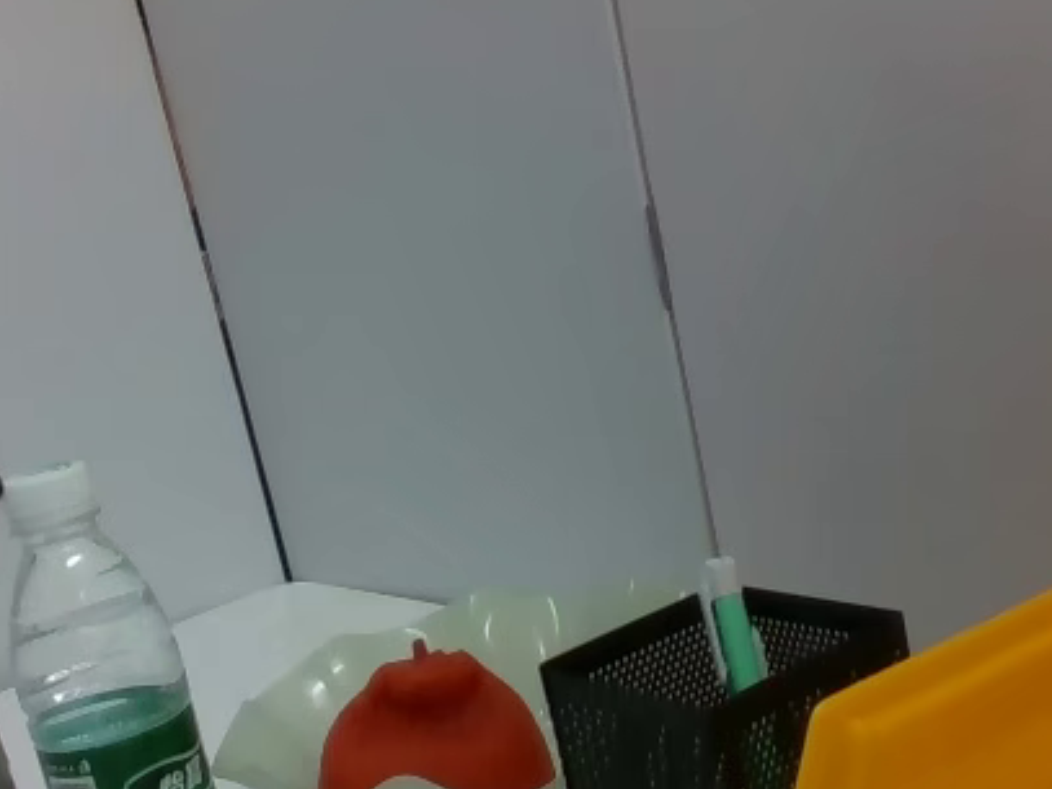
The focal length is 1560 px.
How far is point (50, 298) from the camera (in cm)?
96.6
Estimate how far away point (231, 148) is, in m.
0.949
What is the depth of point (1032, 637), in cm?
36.9
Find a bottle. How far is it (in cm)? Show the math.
Location: (94, 650)
Opposite edges: (31, 730), (187, 683)
Span in pixels = √((187 - 31)² + (730 - 683)²) = 163 px
Actual span ≈ 5.7 cm
Depth = focal length · actual span / span in pixels = 1560 · 5.7 / 163 = 54.6 cm
